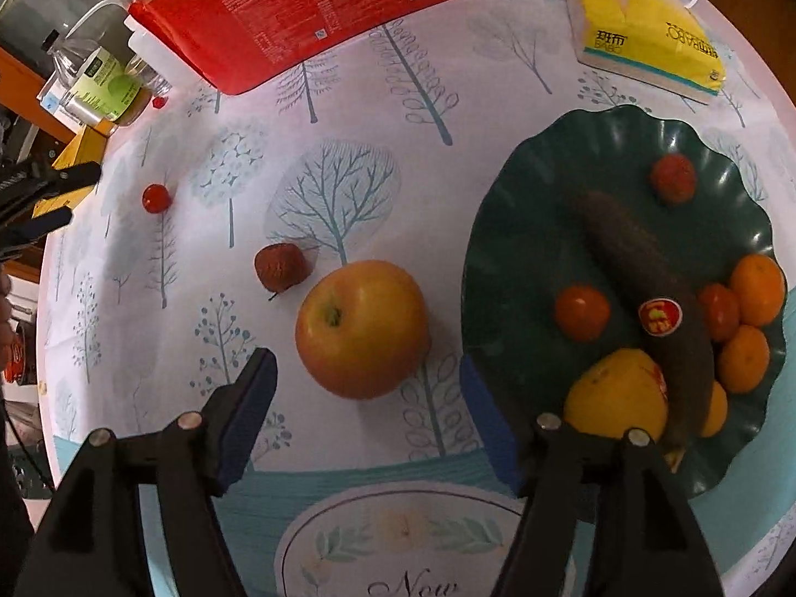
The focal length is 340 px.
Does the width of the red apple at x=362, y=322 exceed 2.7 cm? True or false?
true
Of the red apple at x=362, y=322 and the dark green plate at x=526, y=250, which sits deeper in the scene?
Checking the red apple at x=362, y=322 against the dark green plate at x=526, y=250, the farther from the camera turns out to be the dark green plate.
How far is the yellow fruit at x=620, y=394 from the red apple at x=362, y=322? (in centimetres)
In the real scene, the yellow fruit at x=620, y=394 and the red apple at x=362, y=322 are separated by 11.5 cm, point to point.
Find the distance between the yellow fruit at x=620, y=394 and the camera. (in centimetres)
By my estimate, the yellow fruit at x=620, y=394 is 10.2 cm from the camera.
